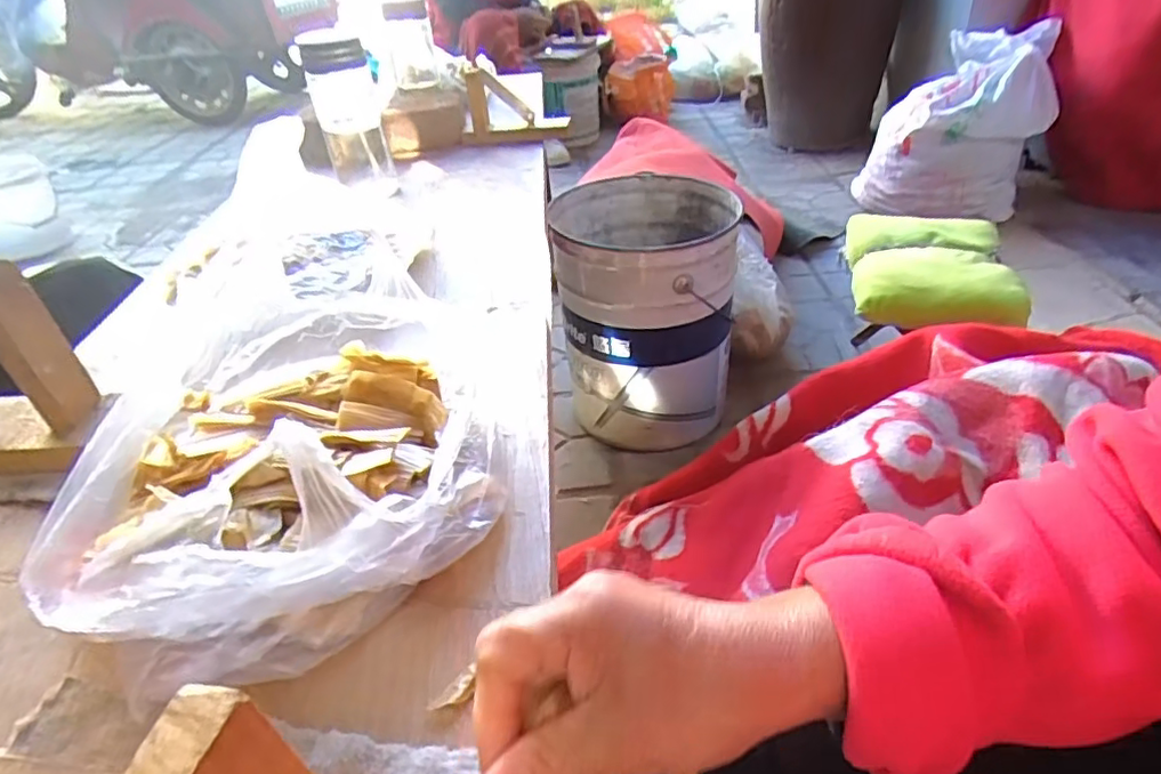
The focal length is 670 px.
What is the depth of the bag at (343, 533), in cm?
37.4
